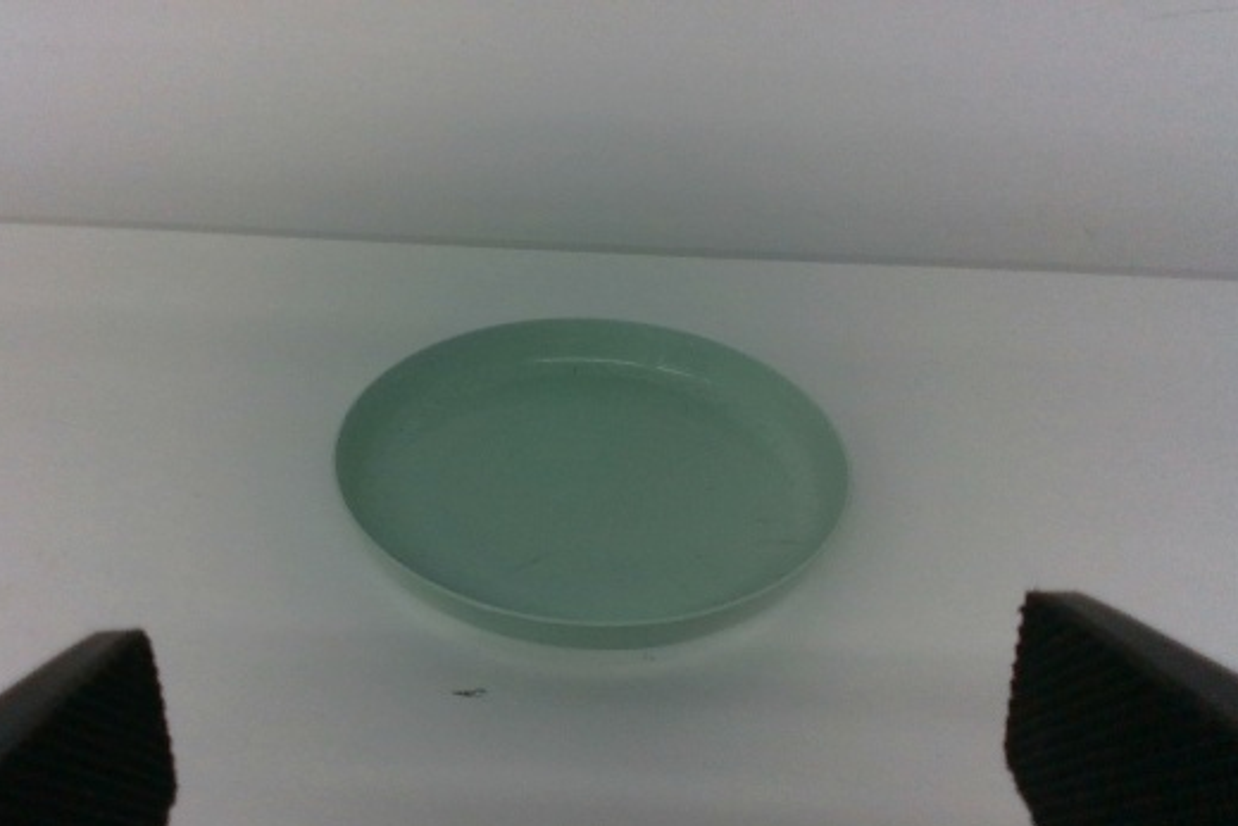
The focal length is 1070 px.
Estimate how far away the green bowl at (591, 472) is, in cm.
39.9
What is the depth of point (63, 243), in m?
0.56
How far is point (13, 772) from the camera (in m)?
0.09
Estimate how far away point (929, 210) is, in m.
0.61
